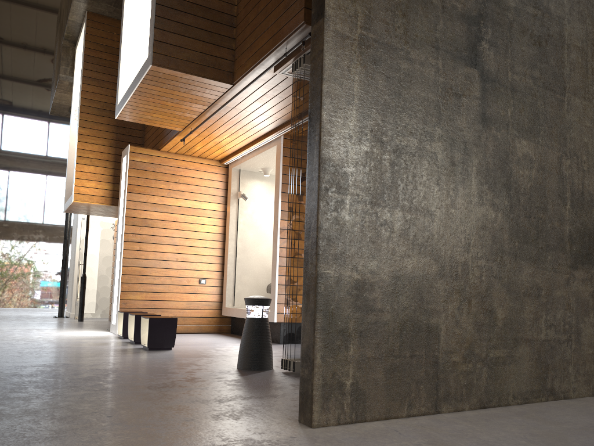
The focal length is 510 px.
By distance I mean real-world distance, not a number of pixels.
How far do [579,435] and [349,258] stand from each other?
159 cm

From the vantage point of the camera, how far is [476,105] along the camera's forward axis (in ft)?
11.7

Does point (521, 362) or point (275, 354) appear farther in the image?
point (275, 354)

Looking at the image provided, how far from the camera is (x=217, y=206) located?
9.13 meters

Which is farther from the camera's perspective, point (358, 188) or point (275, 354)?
point (275, 354)

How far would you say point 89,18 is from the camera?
938cm

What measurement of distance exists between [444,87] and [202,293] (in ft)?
20.8

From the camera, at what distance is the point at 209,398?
3462 mm

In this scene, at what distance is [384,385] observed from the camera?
3.03 m

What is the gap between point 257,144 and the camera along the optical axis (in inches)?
311

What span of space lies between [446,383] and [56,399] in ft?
8.17

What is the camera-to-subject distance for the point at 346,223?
2.96m

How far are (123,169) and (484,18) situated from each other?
6.62 metres

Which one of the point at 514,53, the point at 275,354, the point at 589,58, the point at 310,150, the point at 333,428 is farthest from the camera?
the point at 275,354

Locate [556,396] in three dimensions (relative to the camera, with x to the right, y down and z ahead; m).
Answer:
(1.92, 1.10, 3.80)

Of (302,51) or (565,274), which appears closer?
(565,274)

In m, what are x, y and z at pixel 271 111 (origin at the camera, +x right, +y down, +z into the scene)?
(-0.33, -1.77, 6.62)

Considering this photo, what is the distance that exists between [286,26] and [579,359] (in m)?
3.77

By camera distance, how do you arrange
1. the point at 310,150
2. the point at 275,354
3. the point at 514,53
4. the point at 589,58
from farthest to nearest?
the point at 275,354 → the point at 589,58 → the point at 514,53 → the point at 310,150

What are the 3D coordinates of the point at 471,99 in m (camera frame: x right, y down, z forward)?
(1.20, -1.03, 3.55)

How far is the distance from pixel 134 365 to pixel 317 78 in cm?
326

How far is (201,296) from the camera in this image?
8.88 metres

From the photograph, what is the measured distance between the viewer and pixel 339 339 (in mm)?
2891
